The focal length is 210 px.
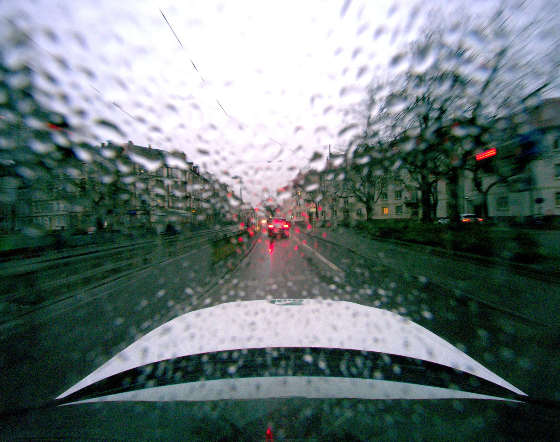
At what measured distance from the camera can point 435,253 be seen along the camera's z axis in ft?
27.0

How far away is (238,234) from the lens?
32.6ft

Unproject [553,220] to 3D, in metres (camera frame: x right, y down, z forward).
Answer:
(29.13, 0.13, 22.67)

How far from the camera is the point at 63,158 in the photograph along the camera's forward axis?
2260mm

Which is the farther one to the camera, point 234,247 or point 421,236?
point 421,236

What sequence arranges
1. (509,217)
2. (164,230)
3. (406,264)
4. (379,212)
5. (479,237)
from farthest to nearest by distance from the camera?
(379,212) > (509,217) > (164,230) > (479,237) > (406,264)

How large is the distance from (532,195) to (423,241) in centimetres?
2597

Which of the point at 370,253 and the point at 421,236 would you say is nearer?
the point at 370,253

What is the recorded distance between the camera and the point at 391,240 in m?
11.4

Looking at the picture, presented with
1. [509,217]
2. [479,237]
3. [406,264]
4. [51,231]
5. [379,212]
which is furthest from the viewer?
[379,212]

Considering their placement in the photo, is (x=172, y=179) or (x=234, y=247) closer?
(x=234, y=247)

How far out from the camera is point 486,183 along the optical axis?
93.6ft

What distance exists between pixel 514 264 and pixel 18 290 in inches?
368

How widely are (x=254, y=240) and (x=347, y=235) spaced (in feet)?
24.0

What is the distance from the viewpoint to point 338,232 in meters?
20.4

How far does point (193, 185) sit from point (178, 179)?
7120mm

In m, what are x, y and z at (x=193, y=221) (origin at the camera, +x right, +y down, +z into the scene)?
(-25.42, 0.63, 58.69)

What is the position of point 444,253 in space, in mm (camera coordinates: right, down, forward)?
(6062, 1250, 7891)

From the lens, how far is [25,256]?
195 centimetres

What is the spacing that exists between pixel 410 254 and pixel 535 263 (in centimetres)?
335

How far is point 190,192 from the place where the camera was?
179ft

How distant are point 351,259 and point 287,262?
2574 millimetres

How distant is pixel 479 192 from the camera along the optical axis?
2950cm
